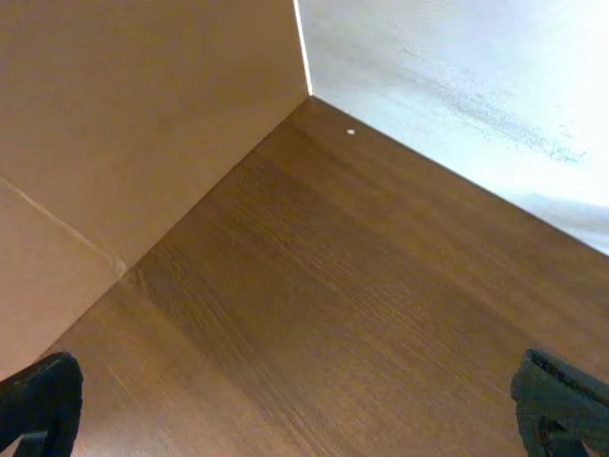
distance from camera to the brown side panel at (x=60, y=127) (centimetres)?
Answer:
42.4 cm
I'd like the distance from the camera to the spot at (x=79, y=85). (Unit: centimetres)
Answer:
41.6 cm
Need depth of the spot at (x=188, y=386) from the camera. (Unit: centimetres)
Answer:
52.2 cm
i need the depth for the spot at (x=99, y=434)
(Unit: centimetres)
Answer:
51.1 cm
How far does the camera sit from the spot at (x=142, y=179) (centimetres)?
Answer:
54.5 cm
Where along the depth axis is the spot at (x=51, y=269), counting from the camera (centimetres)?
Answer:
50.8 cm
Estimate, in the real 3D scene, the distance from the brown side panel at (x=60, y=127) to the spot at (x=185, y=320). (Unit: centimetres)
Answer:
28.2 cm
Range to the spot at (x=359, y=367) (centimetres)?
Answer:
50.2 cm
